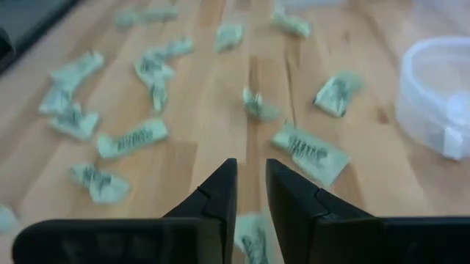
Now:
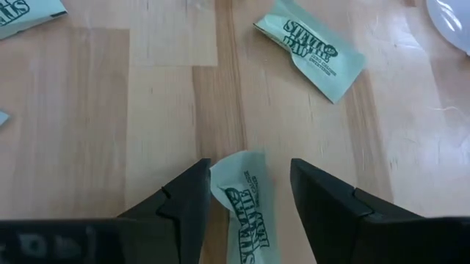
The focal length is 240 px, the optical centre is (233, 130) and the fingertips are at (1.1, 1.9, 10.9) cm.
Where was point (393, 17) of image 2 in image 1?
[372, 131]
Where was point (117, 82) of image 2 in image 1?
[186, 171]
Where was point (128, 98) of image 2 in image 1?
[191, 180]
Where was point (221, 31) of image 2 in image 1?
[249, 144]
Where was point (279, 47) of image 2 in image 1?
[285, 152]
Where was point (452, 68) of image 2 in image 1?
[429, 163]
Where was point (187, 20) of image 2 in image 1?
[230, 137]
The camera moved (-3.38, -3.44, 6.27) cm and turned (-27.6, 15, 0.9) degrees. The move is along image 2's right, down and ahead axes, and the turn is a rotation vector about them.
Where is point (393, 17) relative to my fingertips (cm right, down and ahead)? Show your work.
Match in image 1: (372, 131)
Lens distortion: small
With the camera's turn undone = (372, 131) rotated by (27.6, -15, -0.9) degrees = (307, 11)
Parallax in x = 307 - 393 = -86 px
Pixels from centre = 307 - 233 = 74 px
Depth = (focal length * move right - pixels from centre * move ahead) / parallax = (240 * (-3.38) - 74 * 6.27) / (-86) = (-811.2 - 463.98) / (-86) = -1275.18 / (-86) = 14.8 cm
Right of the camera: about 10.0 cm
Down from the camera: about -7.1 cm
Offset = (right, down, depth) - fingertips = (10.0, -7.1, 14.8) - (1.1, 1.9, 10.9) = (8.9, -9.0, 3.9) cm
Between the fingers? no
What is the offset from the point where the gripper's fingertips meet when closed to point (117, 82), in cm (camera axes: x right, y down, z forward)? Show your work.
Match in image 1: (186, 171)
Lens distortion: small
With the camera's turn undone = (186, 171) rotated by (27.6, -15, -0.9) degrees = (111, 51)
Parallax in y = 51 - 82 = -31 px
Pixels from centre = 51 - 130 = -79 px
Depth = (focal length * move down - pixels from centre * move ahead) / parallax = (240 * (-3.44) - (-79) * 6.27) / (-31) = (-825.6 - (-495.33)) / (-31) = -330.27 / (-31) = 10.7 cm
Right of the camera = (x - centre x) * depth / focal length = (117 - 233) * 10.7 / 240 = -5.2 cm
Down from the camera = (y - centre y) * depth / focal length = (82 - 130) * 10.7 / 240 = -2.1 cm
Offset = (right, down, depth) - fingertips = (-5.2, -2.1, 10.7) - (1.1, 1.9, 10.9) = (-6.3, -4.0, -0.2) cm
Between the fingers? no
